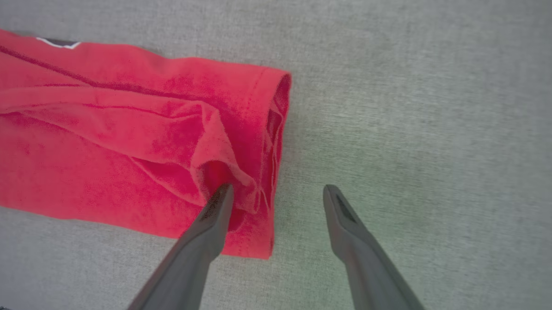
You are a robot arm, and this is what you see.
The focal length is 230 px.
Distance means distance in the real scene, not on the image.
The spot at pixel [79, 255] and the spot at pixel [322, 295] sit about 176 mm from each other.
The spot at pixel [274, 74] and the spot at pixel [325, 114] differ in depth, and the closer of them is the spot at pixel [274, 74].
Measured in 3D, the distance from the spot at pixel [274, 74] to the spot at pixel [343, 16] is 65 mm.
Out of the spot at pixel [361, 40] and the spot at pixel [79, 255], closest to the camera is the spot at pixel [361, 40].
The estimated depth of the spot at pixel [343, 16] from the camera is 136 mm.
